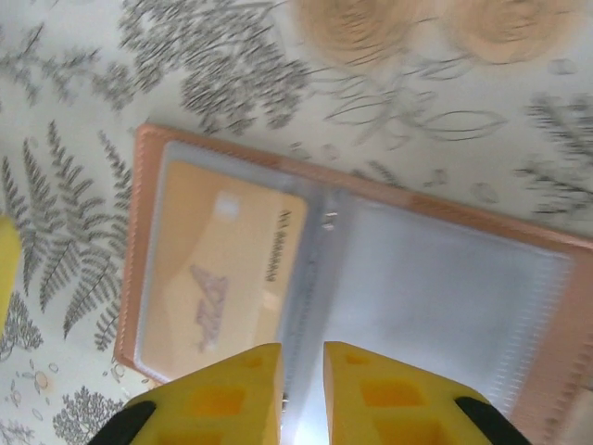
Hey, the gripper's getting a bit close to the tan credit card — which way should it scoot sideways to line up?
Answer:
Left
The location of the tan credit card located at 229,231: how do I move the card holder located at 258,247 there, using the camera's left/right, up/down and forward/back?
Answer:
Left: 10mm, up: 5mm, forward: 2mm
